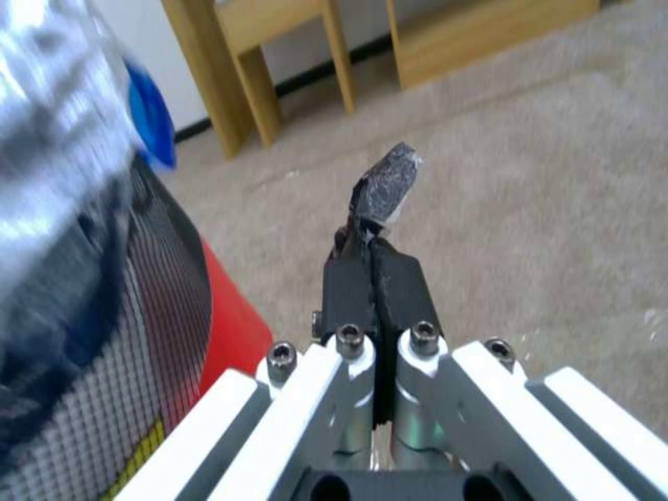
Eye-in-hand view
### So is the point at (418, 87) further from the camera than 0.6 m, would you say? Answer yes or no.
Yes.

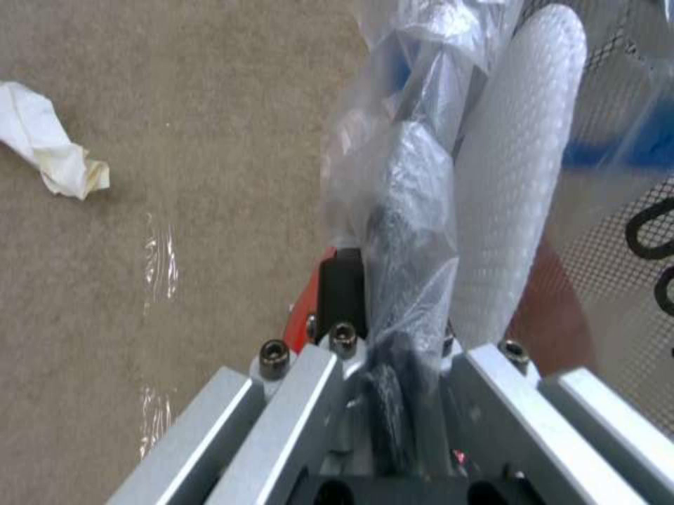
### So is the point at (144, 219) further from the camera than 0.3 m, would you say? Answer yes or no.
Yes.

